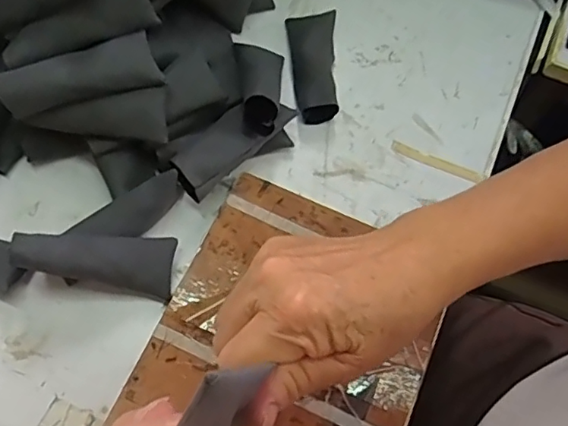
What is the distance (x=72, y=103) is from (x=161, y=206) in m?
0.093

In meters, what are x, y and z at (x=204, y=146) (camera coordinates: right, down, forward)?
(-0.058, -0.048, 0.405)

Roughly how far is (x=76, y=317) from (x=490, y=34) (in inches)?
16.53

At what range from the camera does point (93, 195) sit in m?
0.430

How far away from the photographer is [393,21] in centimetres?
50.1

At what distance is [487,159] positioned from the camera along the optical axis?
0.455 m

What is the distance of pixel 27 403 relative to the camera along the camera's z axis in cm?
37.1

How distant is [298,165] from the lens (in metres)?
0.446

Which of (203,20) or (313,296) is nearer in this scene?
(313,296)

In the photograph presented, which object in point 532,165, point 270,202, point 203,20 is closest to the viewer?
point 532,165

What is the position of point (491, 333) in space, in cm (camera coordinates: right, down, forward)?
(16.8, 9.7, 44.8)

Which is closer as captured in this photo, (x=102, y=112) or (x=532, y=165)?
(x=532, y=165)

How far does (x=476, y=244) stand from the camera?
25.8cm

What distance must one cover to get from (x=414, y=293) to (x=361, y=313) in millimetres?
29

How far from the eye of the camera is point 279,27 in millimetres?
496

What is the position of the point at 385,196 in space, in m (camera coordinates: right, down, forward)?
(0.080, -0.013, 0.439)

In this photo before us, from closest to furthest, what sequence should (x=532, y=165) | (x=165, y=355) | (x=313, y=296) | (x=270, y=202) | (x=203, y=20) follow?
(x=313, y=296)
(x=532, y=165)
(x=165, y=355)
(x=270, y=202)
(x=203, y=20)

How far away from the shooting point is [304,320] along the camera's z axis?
21.6 centimetres

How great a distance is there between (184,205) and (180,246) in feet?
0.108

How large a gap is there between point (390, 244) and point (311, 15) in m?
0.301

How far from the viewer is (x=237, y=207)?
41.8 centimetres

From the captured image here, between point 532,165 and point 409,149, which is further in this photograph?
point 409,149

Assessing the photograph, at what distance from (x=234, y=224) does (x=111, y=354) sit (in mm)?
125
